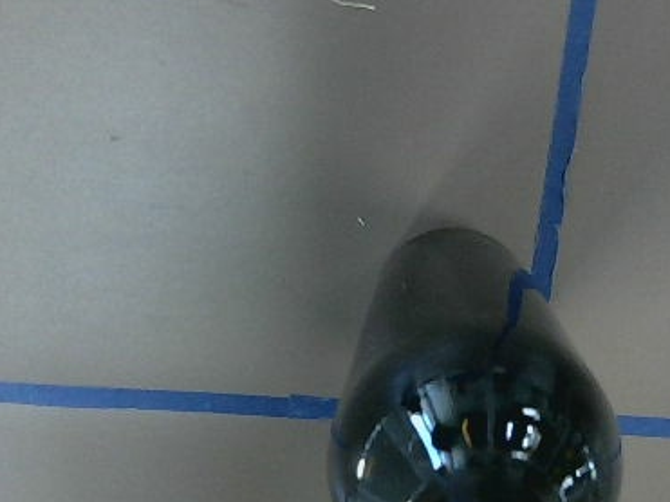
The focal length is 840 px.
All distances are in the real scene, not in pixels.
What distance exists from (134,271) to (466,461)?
0.716ft

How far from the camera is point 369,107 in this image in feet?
1.080

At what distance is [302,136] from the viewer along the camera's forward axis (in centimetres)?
33.5

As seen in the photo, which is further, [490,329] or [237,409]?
[237,409]

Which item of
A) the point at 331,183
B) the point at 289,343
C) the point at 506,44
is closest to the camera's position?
the point at 506,44

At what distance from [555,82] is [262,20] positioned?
11.3 cm

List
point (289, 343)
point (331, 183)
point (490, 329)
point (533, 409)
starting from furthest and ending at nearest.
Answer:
point (289, 343) → point (331, 183) → point (490, 329) → point (533, 409)

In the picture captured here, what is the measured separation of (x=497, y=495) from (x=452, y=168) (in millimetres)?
195

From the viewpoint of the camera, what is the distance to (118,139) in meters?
0.340

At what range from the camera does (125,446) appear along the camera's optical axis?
14.98 inches

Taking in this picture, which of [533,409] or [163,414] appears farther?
[163,414]

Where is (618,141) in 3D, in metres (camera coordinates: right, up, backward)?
(0.113, 0.044, -0.326)

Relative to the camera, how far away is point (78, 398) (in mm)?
374

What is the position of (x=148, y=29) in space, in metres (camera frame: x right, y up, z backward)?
(-0.068, 0.082, -0.327)

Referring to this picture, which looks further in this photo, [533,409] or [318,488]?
[318,488]

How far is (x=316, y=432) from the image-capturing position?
1.223 ft

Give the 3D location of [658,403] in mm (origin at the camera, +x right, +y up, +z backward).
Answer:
(145, -68, -358)

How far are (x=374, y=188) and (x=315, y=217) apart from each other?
0.089 feet

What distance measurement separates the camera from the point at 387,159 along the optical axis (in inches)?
13.18

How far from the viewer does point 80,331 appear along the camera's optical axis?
365 mm

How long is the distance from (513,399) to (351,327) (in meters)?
0.179

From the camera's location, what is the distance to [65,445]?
38.2 centimetres

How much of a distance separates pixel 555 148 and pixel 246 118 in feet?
0.400
